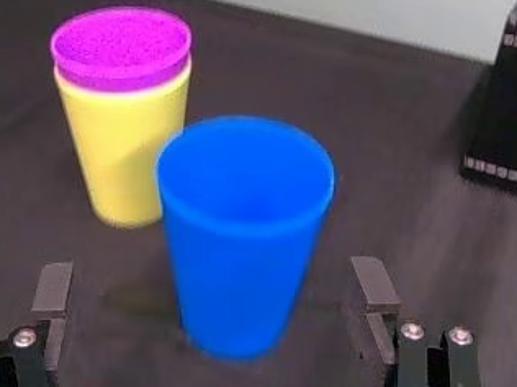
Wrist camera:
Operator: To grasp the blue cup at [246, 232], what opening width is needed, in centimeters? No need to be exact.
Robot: 5 centimeters
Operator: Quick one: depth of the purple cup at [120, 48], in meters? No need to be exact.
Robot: 0.32 meters
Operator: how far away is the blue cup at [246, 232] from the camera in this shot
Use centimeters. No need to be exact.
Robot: 20 centimeters
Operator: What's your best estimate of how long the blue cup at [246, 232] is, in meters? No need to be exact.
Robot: 0.09 meters
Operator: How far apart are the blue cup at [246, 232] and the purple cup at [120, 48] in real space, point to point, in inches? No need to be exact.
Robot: 6 inches
